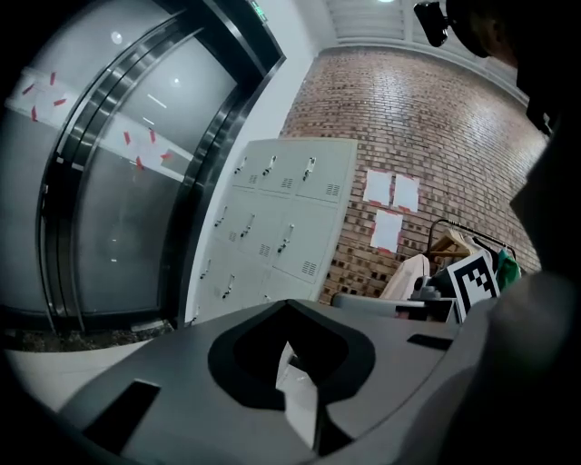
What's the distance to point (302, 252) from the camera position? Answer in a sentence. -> It's roughly 29.4 inches from the lens.
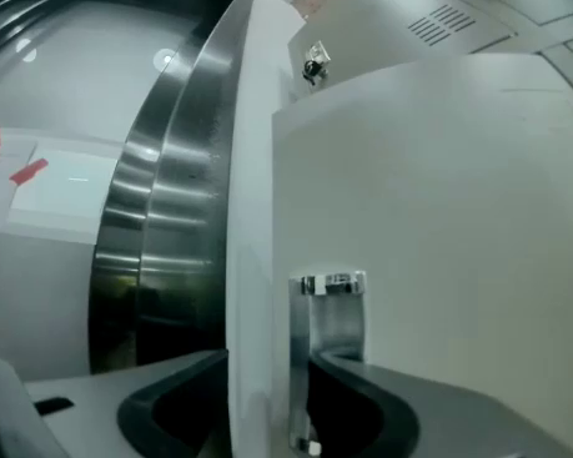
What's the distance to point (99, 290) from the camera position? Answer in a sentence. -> It's roughly 8.5 inches from the lens.
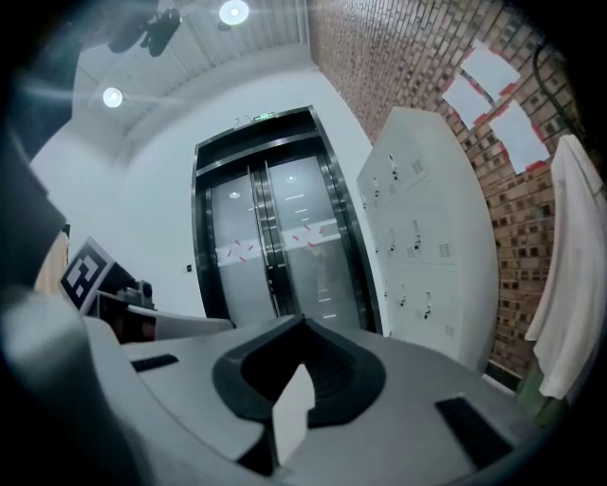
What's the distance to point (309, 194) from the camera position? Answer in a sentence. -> It's roughly 69.4 inches from the lens.
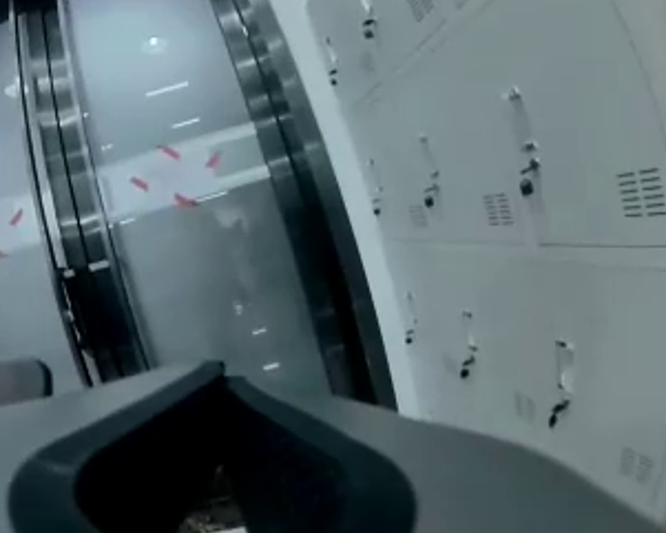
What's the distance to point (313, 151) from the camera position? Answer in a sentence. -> It's roughly 43.7 inches from the lens.
